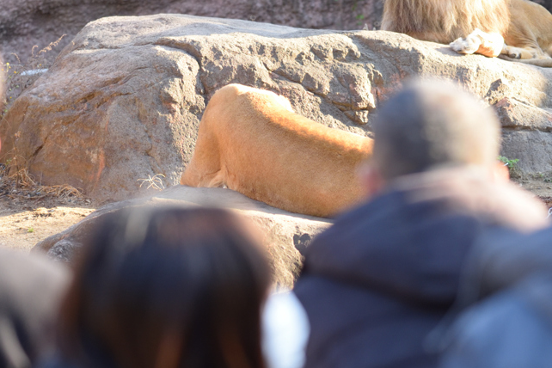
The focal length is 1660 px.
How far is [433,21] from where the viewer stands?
15307 millimetres

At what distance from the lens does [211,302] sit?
2313 mm

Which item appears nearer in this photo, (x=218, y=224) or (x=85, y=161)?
(x=218, y=224)

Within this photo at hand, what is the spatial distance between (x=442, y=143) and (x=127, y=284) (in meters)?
0.98

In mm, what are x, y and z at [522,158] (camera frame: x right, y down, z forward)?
(1952, -200, 13122)

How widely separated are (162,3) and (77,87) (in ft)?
32.1

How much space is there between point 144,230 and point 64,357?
207 millimetres

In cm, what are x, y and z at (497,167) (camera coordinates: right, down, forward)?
(51, -4, 382)

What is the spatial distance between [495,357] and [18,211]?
11.0 metres

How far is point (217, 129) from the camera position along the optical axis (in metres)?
10.4

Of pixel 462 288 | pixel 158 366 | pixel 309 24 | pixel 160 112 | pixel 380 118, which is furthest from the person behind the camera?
pixel 309 24

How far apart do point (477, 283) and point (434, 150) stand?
81 cm

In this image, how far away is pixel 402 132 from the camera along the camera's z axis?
10.2 ft

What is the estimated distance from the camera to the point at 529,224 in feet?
9.33

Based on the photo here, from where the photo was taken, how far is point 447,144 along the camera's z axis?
10.1 feet

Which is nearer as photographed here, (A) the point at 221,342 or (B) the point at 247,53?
(A) the point at 221,342

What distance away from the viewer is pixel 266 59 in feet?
41.8

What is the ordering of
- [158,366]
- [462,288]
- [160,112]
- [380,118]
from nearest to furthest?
[158,366], [462,288], [380,118], [160,112]

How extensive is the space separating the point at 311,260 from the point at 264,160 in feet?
22.2

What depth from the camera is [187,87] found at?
12.4 m

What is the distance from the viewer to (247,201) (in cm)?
989

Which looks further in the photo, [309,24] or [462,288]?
[309,24]

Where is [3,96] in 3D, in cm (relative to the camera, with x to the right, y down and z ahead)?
(-255, -82, 1570)
